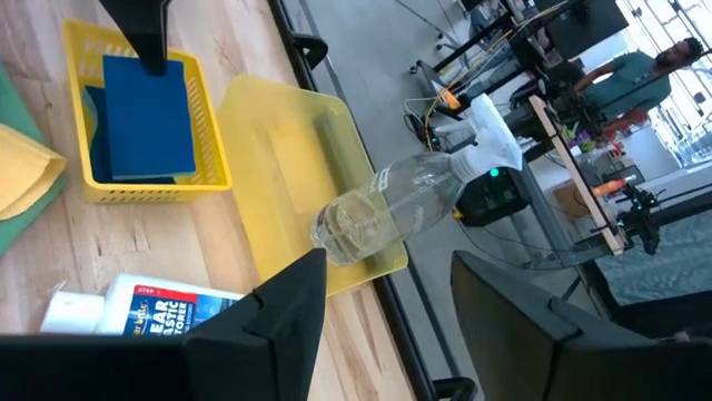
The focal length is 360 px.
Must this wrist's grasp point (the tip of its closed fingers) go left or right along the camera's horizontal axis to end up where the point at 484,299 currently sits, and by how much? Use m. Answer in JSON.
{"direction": "right", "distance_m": 0.019}

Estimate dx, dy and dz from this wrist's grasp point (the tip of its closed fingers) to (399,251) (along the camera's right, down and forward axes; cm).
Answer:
(4.5, 4.4, 35.4)

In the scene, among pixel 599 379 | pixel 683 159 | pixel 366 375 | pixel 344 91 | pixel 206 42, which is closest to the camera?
pixel 599 379

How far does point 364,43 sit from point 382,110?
69.2cm

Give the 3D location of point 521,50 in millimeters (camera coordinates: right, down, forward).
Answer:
(1313, -1205, 2874)

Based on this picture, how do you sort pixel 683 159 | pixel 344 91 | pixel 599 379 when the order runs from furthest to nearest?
pixel 683 159 → pixel 344 91 → pixel 599 379

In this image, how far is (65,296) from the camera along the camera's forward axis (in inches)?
9.48

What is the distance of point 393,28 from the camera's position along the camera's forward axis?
11.829 ft

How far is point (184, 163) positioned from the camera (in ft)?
1.057

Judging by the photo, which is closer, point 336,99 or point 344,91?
point 336,99

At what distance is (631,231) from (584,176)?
0.668 metres

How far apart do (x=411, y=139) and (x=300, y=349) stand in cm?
285.4

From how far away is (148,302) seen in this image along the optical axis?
26.8 centimetres

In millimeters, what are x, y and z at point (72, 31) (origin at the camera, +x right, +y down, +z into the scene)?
(-229, -138, 292)

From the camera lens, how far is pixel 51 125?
0.988ft

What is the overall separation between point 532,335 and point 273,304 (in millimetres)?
48

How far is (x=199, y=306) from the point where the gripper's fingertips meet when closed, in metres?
0.238

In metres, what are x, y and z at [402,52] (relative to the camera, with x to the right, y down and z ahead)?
(0.445, -1.440, 3.501)

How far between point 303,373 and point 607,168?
11.067ft

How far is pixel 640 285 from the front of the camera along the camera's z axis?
418.4cm

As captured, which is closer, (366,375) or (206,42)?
(366,375)

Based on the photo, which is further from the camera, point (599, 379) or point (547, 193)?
point (547, 193)

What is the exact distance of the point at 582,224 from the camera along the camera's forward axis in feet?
9.820

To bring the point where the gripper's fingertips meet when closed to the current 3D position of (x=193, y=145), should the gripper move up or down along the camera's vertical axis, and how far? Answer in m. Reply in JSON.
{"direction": "up", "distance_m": 0.071}

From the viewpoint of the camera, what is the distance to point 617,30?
2.469 m

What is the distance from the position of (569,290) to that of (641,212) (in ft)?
4.695

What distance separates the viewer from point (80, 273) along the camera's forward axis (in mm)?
273
